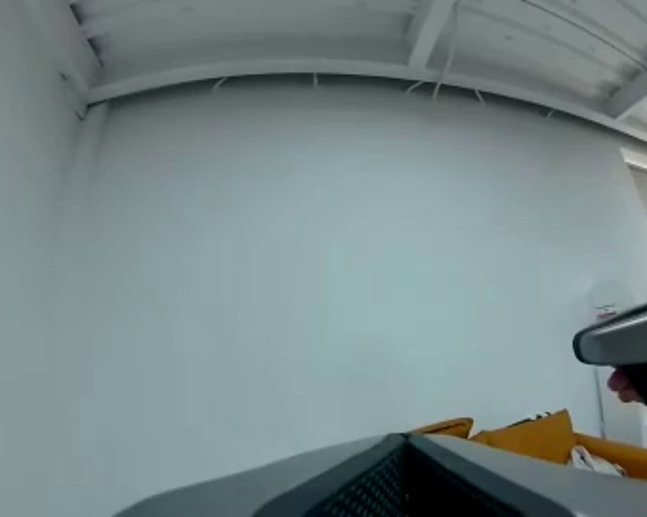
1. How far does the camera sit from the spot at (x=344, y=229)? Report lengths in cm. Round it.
Roughly 149 cm from the viewpoint.
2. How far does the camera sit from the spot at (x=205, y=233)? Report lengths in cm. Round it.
Roughly 148 cm from the viewpoint.
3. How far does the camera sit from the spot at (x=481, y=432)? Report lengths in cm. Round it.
Roughly 105 cm from the viewpoint.
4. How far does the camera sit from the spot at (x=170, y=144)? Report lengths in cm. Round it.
Roughly 167 cm from the viewpoint.
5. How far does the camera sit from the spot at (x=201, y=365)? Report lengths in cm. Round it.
Roughly 127 cm from the viewpoint.
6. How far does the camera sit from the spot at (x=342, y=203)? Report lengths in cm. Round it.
Roughly 154 cm from the viewpoint.
